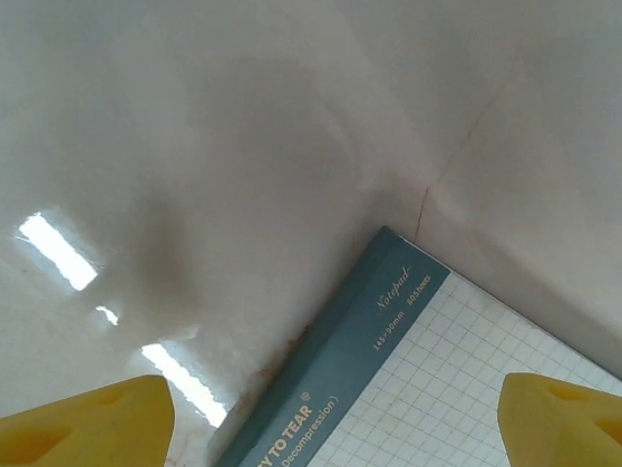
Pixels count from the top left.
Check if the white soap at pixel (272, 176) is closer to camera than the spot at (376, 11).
I can't answer that: there isn't a white soap in the photo.

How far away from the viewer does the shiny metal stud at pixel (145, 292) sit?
No shiny metal stud in view, so I can't say.

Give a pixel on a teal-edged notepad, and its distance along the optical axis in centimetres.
(439, 414), 12cm

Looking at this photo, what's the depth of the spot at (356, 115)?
About 11cm from the camera.

